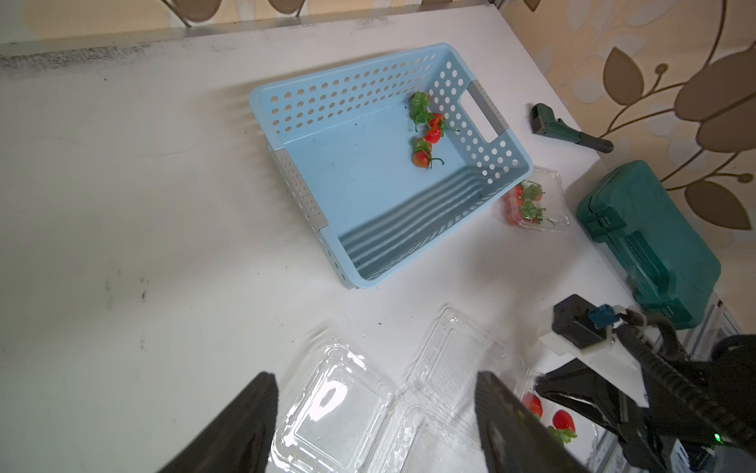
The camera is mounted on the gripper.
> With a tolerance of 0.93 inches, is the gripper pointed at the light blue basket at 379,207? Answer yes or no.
No.
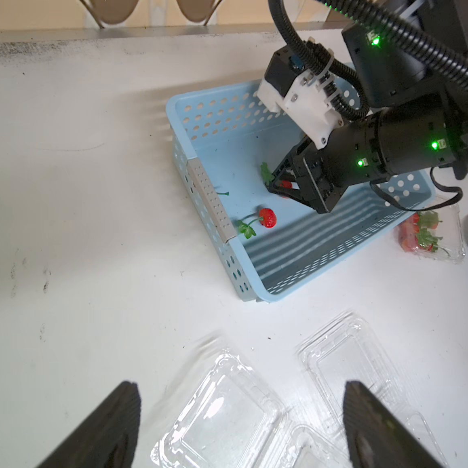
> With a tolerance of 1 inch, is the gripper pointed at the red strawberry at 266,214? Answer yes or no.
No.
